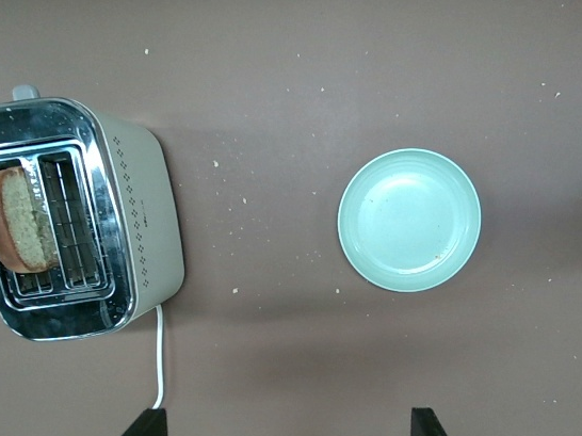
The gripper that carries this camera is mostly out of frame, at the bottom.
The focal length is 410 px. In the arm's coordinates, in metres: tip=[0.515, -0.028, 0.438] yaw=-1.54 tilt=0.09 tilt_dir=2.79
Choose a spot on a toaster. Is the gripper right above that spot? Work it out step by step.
Toaster: at (144, 213)
Going straight down, the gripper lands at: (320, 250)
Gap right in the image ≈ -0.200 m
Gap up in the image ≈ 0.065 m
Image right, in the arm's axes = (cos(yaw), sin(yaw)) = (cos(-1.54), sin(-1.54)) = (0.031, -1.000)
Image up, in the arm's axes = (-sin(yaw), cos(yaw)) = (1.000, 0.031)
Move = gap right × image right + gap up × image up = -0.200 × (0.031, -1.000) + 0.065 × (1.000, 0.031) = (0.059, 0.202) m
Target = tip + move = (0.515, -0.028) + (0.059, 0.202) = (0.574, 0.174) m
Distance to move = √(0.059² + 0.202²) = 0.210 m
Lined up (within 0.02 m)? 0.210 ≥ 0.02, so no
